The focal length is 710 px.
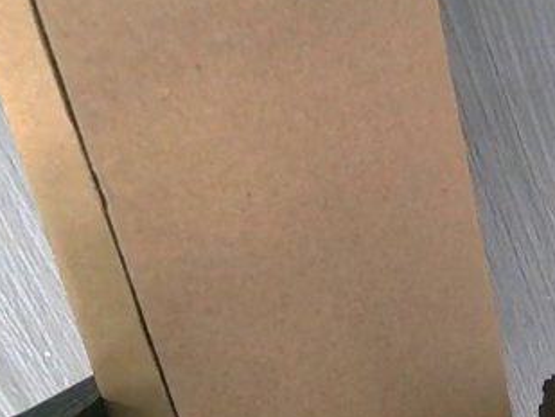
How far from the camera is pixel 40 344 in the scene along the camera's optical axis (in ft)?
1.009

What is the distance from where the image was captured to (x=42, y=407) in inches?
4.56

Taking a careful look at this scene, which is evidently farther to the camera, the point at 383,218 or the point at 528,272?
the point at 528,272

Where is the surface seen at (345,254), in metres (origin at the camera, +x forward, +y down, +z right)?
(0.116, 0.008, 0.011)

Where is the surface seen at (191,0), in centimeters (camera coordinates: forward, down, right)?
(10.6, -2.9, -1.2)

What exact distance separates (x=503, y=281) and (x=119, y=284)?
22.5cm

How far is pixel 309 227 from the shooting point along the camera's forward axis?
0.114m

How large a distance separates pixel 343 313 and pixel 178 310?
2.8 centimetres

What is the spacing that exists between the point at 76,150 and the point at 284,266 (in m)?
0.035

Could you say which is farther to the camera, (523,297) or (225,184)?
(523,297)

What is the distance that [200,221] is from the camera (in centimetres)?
10.6

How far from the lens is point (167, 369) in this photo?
0.105m

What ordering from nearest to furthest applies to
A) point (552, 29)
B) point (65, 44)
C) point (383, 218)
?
point (65, 44) < point (383, 218) < point (552, 29)

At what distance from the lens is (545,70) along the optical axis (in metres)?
0.278

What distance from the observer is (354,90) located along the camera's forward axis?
0.118 m

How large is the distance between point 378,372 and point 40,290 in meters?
0.218

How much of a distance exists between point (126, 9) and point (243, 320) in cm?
4.7

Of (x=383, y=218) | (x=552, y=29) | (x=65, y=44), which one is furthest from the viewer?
(x=552, y=29)

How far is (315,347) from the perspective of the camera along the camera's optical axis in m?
0.114

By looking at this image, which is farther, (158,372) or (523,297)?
(523,297)

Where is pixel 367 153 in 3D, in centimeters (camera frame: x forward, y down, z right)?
(11.9, -0.9, 1.5)

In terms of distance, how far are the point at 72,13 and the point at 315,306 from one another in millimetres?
55

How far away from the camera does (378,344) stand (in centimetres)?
11.9
